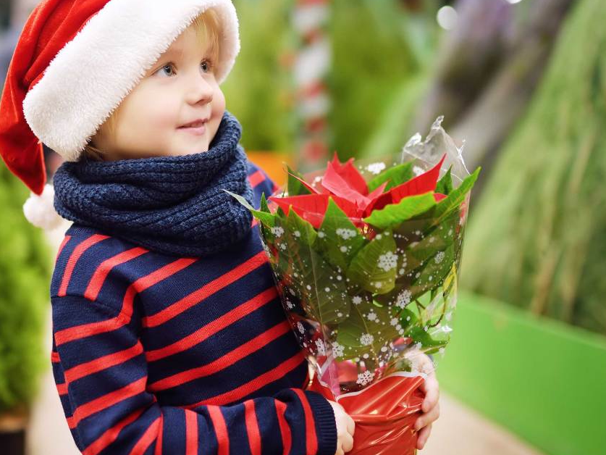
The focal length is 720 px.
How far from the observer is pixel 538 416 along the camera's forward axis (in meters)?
2.51

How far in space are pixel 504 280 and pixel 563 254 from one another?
414mm

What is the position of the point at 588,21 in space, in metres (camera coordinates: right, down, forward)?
(1.04, -0.75, 2.63)

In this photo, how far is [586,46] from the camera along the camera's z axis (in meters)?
2.59

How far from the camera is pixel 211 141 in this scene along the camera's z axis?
1.08 metres

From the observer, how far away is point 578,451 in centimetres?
230

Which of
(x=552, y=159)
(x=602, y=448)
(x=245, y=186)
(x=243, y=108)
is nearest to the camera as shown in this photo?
(x=245, y=186)

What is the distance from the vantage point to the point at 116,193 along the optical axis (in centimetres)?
93

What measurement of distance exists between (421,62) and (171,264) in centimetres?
433

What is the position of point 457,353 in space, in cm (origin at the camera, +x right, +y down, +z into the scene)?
(65, 53, 310)

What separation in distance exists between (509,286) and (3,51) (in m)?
4.40

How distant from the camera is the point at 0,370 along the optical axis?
242 cm

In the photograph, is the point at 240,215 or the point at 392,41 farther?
the point at 392,41

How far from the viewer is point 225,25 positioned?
42.8 inches

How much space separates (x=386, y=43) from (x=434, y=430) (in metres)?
3.01

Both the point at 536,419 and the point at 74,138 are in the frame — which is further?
the point at 536,419

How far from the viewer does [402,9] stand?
5287mm

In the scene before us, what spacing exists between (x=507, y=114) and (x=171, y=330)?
2.85 meters

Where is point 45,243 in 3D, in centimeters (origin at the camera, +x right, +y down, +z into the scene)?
(-137, 9, 377)

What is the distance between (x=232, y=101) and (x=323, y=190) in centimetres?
385

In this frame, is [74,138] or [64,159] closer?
[74,138]

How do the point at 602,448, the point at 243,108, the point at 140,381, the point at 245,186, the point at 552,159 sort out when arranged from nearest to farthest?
the point at 140,381 < the point at 245,186 < the point at 602,448 < the point at 552,159 < the point at 243,108

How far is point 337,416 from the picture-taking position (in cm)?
93
